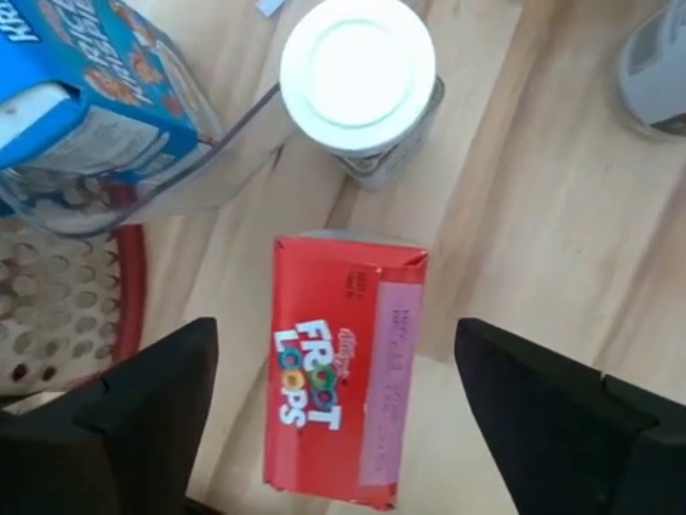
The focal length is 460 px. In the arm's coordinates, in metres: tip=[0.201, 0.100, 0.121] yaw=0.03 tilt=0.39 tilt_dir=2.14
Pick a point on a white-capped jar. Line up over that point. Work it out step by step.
White-capped jar: at (362, 86)
Where the gripper would land: (346, 333)
Gap right in the picture ≈ 0.003 m
Gap up in the picture ≈ 0.069 m
Picture right, in the arm's axes = (cos(yaw), sin(yaw)) = (cos(0.03), sin(0.03)) = (1.000, 0.030)
Picture up, in the arm's axes = (-sin(yaw), cos(yaw)) = (-0.030, 1.000)
Move = gap right * picture right + gap up * picture up = 0.003 * (1.000, 0.030) + 0.069 * (-0.030, 1.000) = (0.001, 0.069) m
New position = tip + move = (0.201, 0.100) + (0.001, 0.069) = (0.202, 0.169) m
Length of the move = sqrt(0.001^2 + 0.069^2) = 0.069 m
Lined up already (within 0.02 m)? 0.069 >= 0.02, so no
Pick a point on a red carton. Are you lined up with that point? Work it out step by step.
Red carton: at (349, 283)
Where the gripper would land: (346, 333)
Gap right in the picture ≈ 0.000 m
Gap up in the picture ≈ 0.013 m
Picture right, in the arm's axes = (cos(yaw), sin(yaw)) = (cos(0.03), sin(0.03)) = (1.000, 0.030)
Picture up, in the arm's axes = (-sin(yaw), cos(yaw)) = (-0.030, 1.000)
Move = gap right * picture right + gap up * picture up = 0.000 * (1.000, 0.030) + 0.013 * (-0.030, 1.000) = (0.000, 0.013) m
New position = tip + move = (0.201, 0.100) + (0.000, 0.013) = (0.201, 0.113) m
Length of the move = sqrt(0.000^2 + 0.013^2) = 0.013 m
Lined up (within 0.02 m)? 0.013 < 0.02, so yes
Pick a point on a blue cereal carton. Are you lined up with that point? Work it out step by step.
Blue cereal carton: at (83, 102)
Where the gripper would land: (346, 333)
Gap right in the picture ≈ -0.073 m
Gap up in the picture ≈ 0.064 m
Picture right, in the arm's axes = (cos(yaw), sin(yaw)) = (cos(0.03), sin(0.03)) = (1.000, 0.030)
Picture up, in the arm's axes = (-sin(yaw), cos(yaw)) = (-0.030, 1.000)
Move = gap right * picture right + gap up * picture up = -0.073 * (1.000, 0.030) + 0.064 * (-0.030, 1.000) = (-0.075, 0.062) m
New position = tip + move = (0.201, 0.100) + (-0.075, 0.062) = (0.126, 0.162) m
Length of the move = sqrt((-0.075)^2 + 0.062^2) = 0.097 m
Lined up (within 0.02 m)? 0.097 >= 0.02, so no
